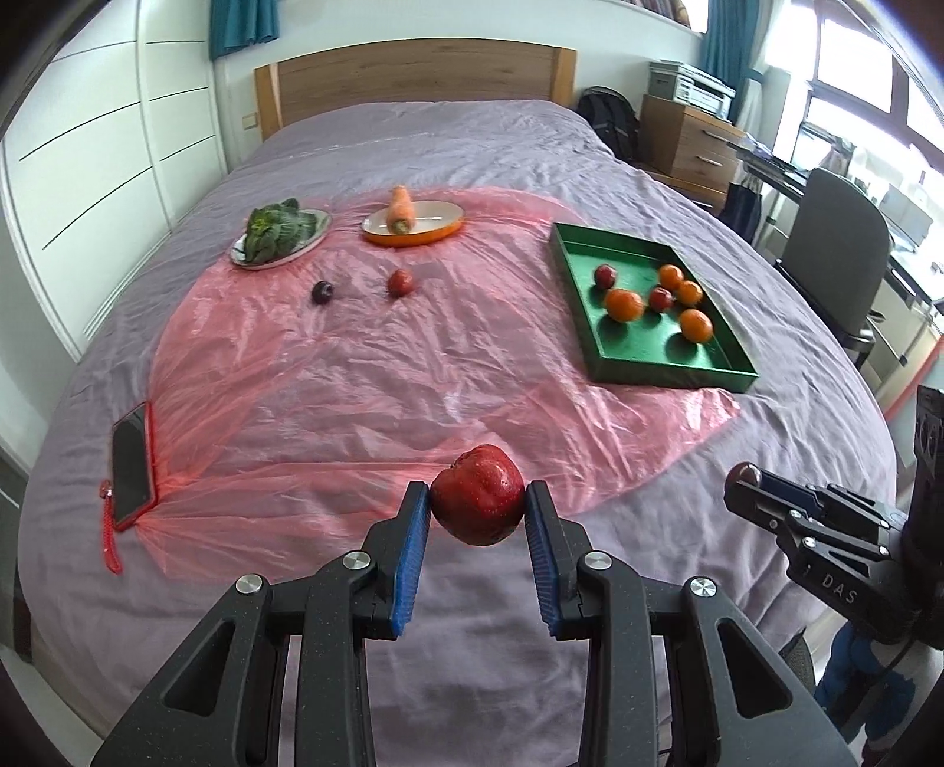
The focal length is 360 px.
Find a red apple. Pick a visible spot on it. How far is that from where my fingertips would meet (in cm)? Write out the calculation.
Where the fingertips would meet: pixel (472, 492), depth: about 13.1 cm
Red apple: pixel (477, 499), depth: about 10.8 cm
Ahead = object depth - fingertip depth = 10.8 - 13.1 = -2.3 cm
Right of the fingertips: about 0.1 cm
Down from the fingertips: about -0.4 cm
Total distance = sqrt(ahead^2 + right^2 + down^2) = sqrt((-2.3)^2 + 0.1^2 + (-0.4)^2) = 2.3 cm
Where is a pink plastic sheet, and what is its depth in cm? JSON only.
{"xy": [296, 416], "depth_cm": 30.2}
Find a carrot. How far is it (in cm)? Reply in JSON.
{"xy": [401, 214], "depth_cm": 49.9}
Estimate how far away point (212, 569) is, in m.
0.211
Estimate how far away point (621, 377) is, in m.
0.336
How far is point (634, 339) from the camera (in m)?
0.388
